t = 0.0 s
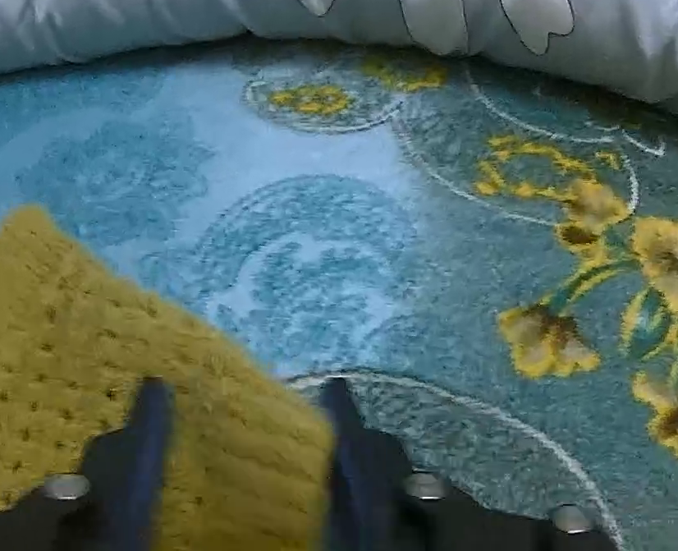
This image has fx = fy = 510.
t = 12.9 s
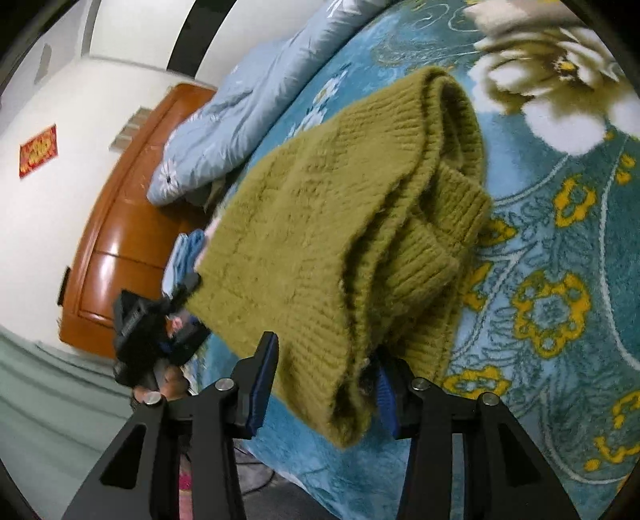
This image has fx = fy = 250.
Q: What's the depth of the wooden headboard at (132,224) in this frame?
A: 853 millimeters
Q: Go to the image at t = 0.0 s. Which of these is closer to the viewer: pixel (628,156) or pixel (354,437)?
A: pixel (354,437)
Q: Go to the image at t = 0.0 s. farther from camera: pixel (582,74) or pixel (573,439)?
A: pixel (582,74)
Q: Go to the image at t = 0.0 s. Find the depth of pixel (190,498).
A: 98 millimeters
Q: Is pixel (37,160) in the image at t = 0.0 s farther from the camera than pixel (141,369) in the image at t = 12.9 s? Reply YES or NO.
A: NO
